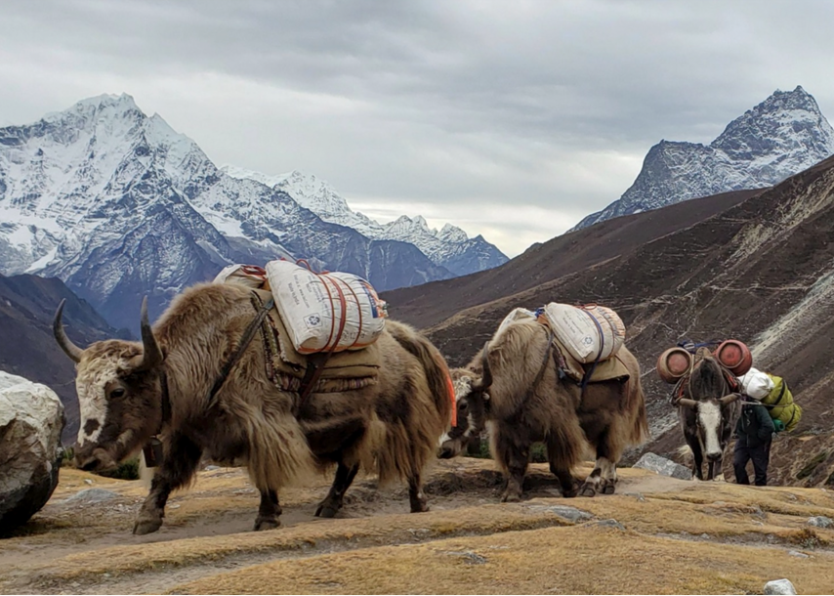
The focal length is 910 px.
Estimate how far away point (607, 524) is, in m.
7.36
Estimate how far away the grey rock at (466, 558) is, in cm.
590.2
